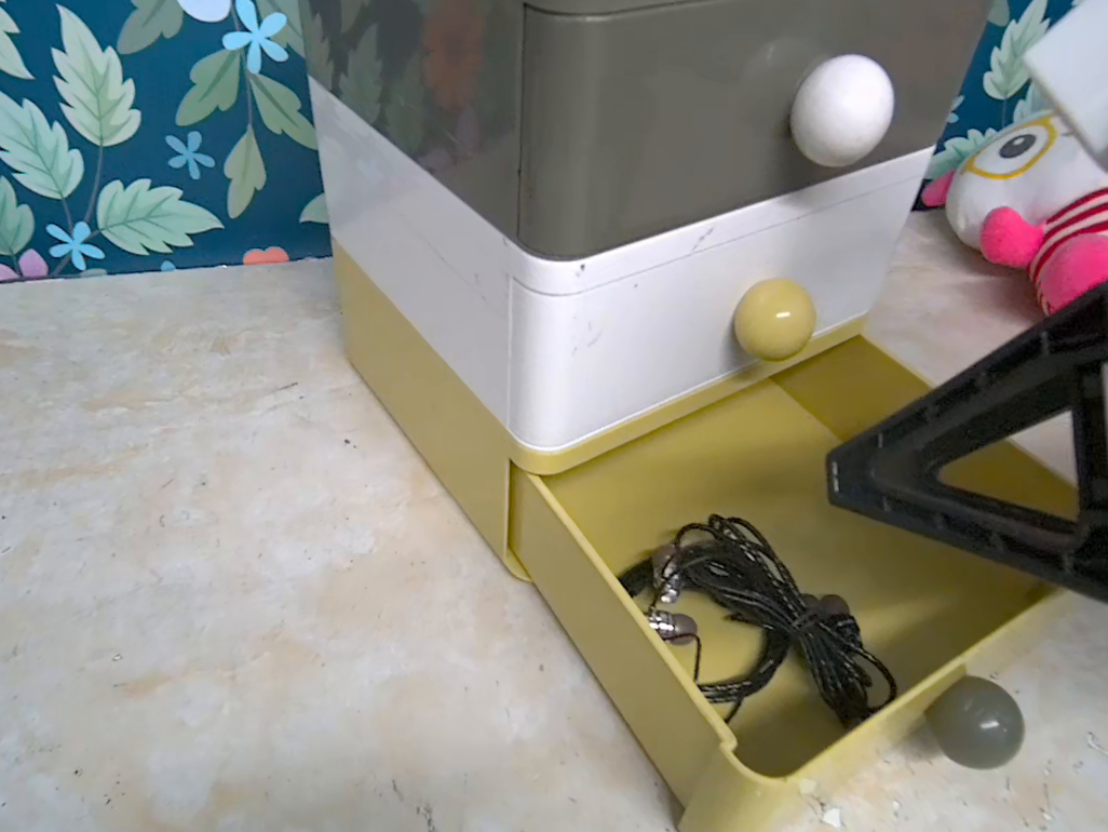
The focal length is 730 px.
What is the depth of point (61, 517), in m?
0.340
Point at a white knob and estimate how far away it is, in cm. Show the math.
Position in the image: (847, 92)
Opposite edges: (808, 76), (876, 144)
Apparent size = √((876 − 808)² + (144 − 76)²) = 96 px
True size ≈ 2.8 cm
Depth = focal length × true size / apparent size = 730 × 2.8 / 96 = 21.3 cm
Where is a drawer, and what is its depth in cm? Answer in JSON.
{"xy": [580, 547], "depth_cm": 25.9}
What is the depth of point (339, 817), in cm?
25.0
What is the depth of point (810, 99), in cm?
21.6
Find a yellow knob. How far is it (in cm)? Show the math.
Position in the image: (774, 312)
Opposite edges: (733, 319), (815, 319)
Apparent size = 815 − 733 = 82 px
True size ≈ 2.9 cm
Depth = focal length × true size / apparent size = 730 × 2.9 / 82 = 25.8 cm
